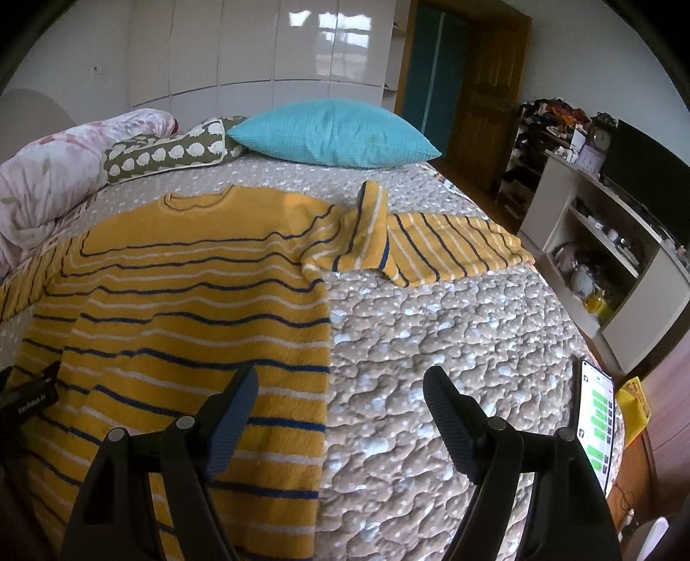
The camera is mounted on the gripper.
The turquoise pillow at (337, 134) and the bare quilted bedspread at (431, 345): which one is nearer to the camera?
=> the bare quilted bedspread
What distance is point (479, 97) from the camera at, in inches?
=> 74.0 inches
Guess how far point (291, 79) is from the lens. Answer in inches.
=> 57.4 inches
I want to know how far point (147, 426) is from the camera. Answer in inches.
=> 5.0 inches
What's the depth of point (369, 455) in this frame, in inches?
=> 5.9 inches
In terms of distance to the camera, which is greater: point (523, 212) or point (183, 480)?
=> point (523, 212)
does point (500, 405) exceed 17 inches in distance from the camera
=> no
